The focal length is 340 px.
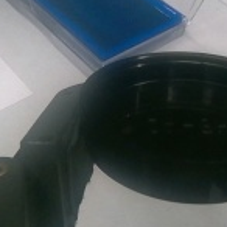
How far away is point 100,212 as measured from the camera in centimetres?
17.4

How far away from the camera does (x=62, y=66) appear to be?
23.7 cm

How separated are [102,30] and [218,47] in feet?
0.32

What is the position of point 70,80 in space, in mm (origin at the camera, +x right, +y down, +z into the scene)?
(-27, -22, 228)

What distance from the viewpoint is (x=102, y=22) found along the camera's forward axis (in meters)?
0.25

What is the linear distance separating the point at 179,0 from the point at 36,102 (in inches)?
6.65

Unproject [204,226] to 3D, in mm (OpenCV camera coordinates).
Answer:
(47, 58, 173)

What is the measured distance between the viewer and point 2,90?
0.22 metres

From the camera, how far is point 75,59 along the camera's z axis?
24.1 centimetres

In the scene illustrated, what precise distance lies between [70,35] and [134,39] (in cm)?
4.4

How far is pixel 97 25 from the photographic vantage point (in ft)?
0.80

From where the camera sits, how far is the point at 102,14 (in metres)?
0.25

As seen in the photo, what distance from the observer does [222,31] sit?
0.915ft

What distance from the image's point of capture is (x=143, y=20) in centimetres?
25.4

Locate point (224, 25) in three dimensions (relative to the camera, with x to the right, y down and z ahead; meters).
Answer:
(0.098, -0.077, 0.286)

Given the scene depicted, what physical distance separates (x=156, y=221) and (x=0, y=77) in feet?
0.43
